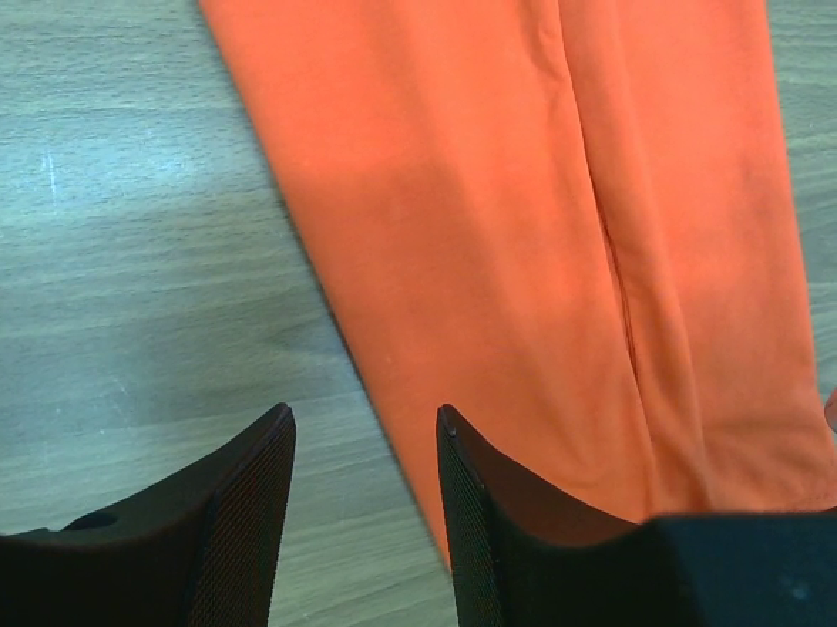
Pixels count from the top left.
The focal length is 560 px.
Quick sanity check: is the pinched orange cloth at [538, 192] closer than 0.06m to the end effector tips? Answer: nope
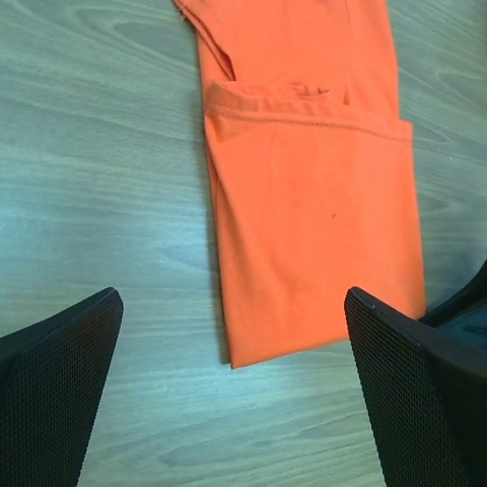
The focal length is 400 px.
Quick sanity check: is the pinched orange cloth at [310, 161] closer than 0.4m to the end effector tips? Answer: yep
